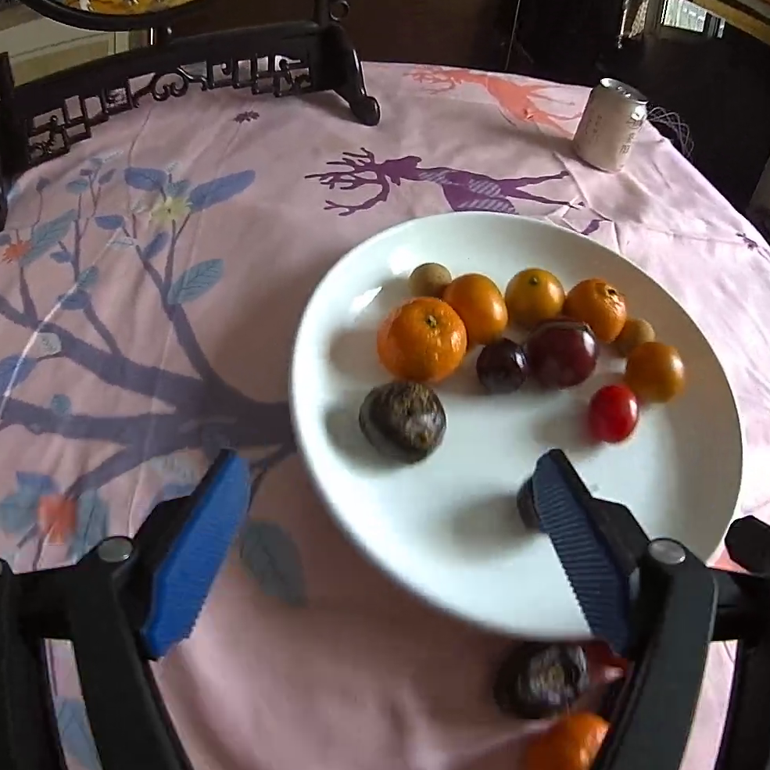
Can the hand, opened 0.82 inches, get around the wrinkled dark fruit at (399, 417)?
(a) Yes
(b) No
(b)
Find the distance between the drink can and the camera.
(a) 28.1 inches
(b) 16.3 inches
(b)
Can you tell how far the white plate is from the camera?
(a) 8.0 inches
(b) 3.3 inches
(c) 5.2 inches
(a)
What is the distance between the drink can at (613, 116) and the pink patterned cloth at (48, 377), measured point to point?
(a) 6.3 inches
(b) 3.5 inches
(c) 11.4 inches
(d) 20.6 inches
(d)
